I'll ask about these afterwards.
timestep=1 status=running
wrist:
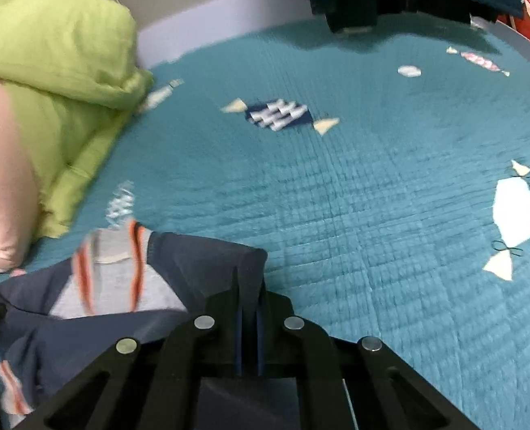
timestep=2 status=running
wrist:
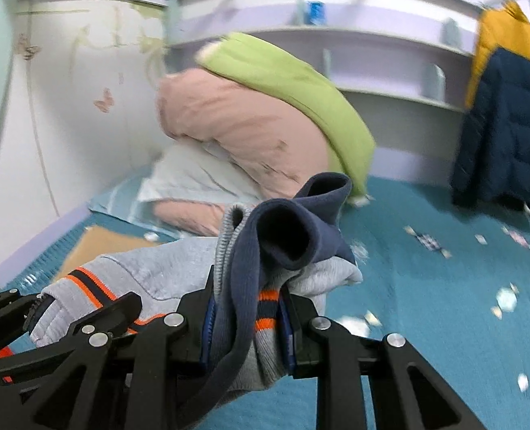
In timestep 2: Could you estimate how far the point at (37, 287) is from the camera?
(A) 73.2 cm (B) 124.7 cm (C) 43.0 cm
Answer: C
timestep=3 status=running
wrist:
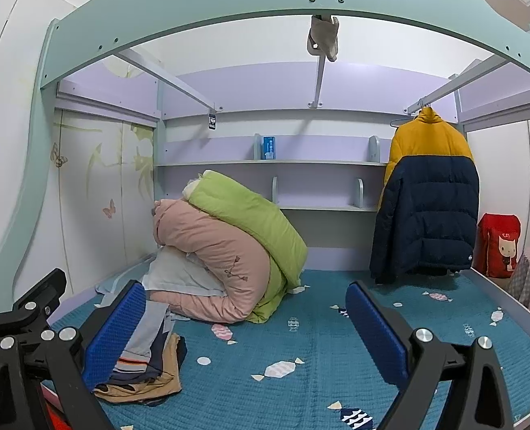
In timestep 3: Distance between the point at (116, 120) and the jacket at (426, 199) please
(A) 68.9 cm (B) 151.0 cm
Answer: B
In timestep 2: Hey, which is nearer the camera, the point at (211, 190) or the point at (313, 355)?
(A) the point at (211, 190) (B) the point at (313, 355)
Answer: B
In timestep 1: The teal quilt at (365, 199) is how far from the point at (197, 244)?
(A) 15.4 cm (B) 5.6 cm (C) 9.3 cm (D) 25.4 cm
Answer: A
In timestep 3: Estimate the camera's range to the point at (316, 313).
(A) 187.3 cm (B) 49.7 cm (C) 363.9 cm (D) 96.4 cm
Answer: D
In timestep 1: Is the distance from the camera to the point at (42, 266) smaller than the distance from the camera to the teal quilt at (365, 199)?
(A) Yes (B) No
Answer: B
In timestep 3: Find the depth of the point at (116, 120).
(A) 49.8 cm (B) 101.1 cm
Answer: B
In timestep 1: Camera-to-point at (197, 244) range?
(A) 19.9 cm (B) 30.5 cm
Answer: A
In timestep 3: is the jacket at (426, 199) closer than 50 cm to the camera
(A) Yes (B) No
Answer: B
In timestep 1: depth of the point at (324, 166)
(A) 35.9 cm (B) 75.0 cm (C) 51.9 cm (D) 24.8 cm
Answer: D
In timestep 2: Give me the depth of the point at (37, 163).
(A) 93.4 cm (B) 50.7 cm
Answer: B
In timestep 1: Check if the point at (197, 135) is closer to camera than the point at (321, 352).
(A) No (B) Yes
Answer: A
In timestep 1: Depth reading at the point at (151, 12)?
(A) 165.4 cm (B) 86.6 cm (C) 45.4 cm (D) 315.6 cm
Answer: C
